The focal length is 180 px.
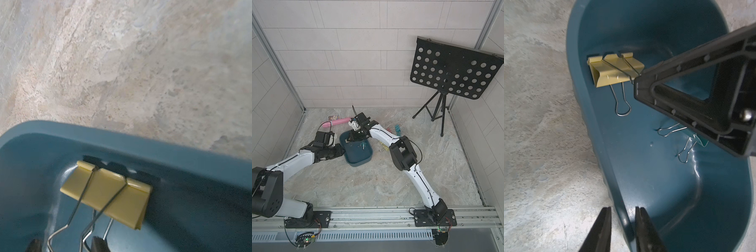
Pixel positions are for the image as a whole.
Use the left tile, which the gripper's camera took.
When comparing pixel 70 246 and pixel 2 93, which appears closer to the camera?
pixel 70 246

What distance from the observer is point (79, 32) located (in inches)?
5.94

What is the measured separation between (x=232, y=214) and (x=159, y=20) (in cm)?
10.7

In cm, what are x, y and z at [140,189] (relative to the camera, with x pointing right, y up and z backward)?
(0.7, -3.4, -11.1)

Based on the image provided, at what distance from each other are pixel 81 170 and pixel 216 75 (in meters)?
0.091

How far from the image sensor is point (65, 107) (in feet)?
0.486

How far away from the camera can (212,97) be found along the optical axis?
0.117m

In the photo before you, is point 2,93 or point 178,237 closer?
point 178,237

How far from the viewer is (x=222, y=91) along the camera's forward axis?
0.116 metres

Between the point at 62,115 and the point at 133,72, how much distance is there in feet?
0.208

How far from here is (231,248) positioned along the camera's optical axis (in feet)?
0.338

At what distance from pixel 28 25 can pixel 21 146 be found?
145 mm

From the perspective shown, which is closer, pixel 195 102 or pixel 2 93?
pixel 195 102

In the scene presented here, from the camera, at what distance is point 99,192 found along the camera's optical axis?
11.2 cm

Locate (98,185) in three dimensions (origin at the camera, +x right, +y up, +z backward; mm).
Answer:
(-17, -35, -114)

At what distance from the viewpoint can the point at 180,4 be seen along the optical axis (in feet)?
0.420

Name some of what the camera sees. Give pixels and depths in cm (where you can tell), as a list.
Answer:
- storage box (180, 150)
- yellow binder clip (109, 198): 10.9 cm

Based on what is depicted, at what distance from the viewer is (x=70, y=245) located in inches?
5.03
